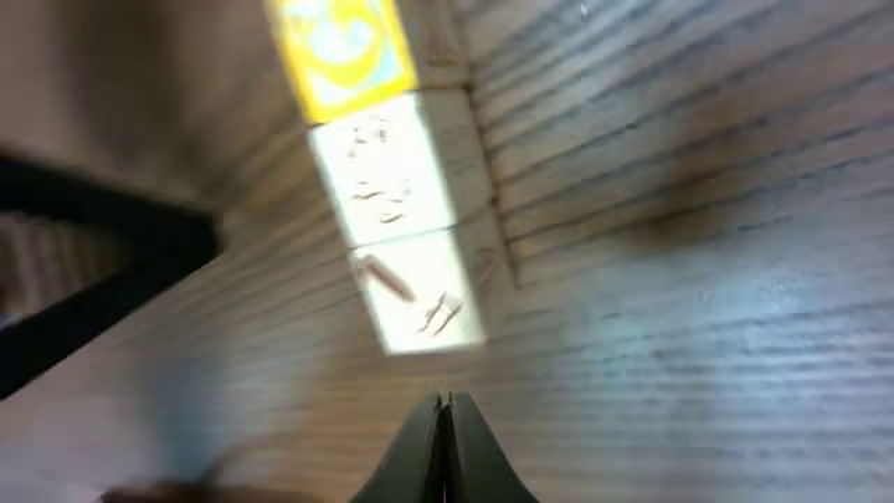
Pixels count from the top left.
### In the gripper frame, what is the left/right and up/down move toward the printed pale block at x=398, y=154, in cm?
left: 1.0 and up: 4.8

### What distance separates the printed pale block at x=398, y=154 from the camera, in cm?
10.4

